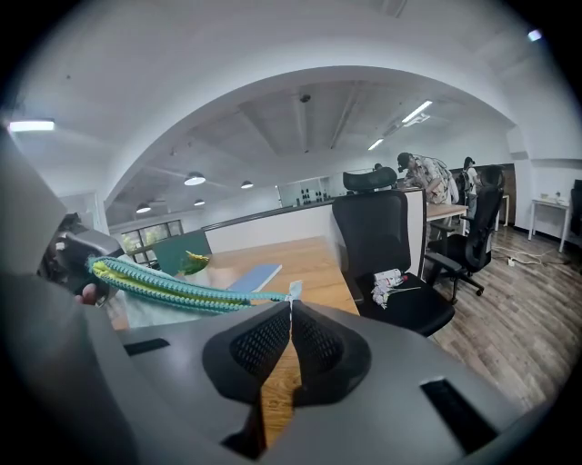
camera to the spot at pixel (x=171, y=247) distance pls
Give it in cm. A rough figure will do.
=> Approx. 100 cm.
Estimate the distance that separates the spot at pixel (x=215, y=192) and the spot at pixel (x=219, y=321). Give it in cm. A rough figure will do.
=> Approx. 653 cm.
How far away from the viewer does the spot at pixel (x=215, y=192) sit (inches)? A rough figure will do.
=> Approx. 212 in.
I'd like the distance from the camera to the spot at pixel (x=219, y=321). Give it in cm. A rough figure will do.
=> Approx. 7 cm.
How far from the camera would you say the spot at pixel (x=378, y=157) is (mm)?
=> Approx. 4558 mm.
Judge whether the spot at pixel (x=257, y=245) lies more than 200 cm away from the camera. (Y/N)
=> N.
